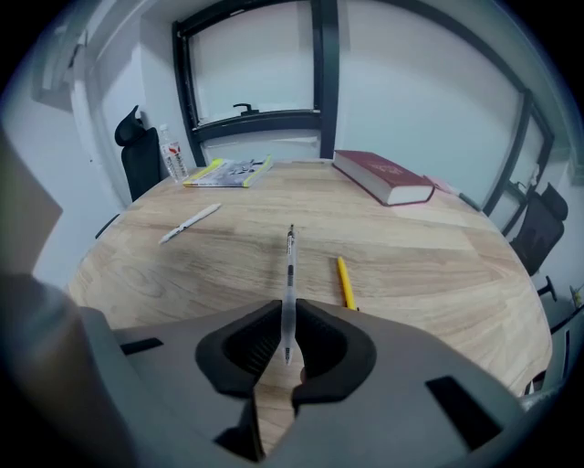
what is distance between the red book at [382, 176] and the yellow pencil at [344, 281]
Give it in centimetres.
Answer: 25 centimetres
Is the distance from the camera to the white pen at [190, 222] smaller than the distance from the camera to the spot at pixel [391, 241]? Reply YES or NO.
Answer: NO
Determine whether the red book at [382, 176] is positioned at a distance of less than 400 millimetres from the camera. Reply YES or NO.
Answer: YES
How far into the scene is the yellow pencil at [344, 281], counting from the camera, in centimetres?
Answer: 14 centimetres
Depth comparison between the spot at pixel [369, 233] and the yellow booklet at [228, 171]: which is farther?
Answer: The yellow booklet at [228, 171]
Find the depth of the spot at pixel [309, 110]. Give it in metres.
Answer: 0.60 metres
